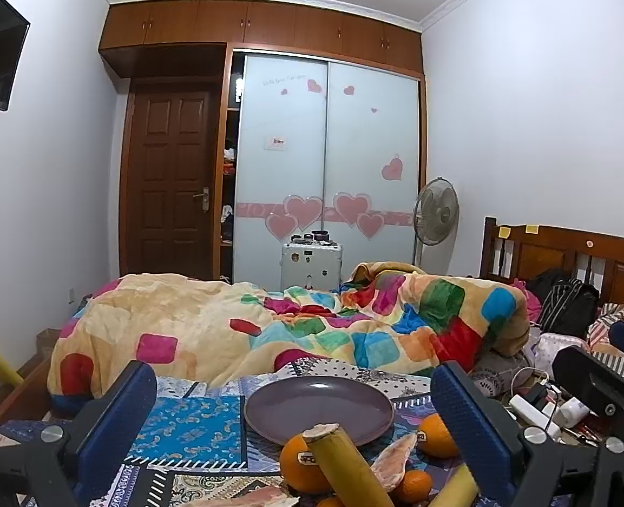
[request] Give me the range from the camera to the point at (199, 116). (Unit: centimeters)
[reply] 259.4 centimeters
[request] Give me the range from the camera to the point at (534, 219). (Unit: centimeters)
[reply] 142.6 centimeters
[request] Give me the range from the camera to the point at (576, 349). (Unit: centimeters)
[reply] 10.5 centimeters
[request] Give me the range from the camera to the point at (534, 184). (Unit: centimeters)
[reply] 141.1 centimeters
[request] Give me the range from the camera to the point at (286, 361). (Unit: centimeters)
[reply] 63.1 centimeters
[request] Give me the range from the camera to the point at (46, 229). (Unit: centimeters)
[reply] 144.8 centimeters
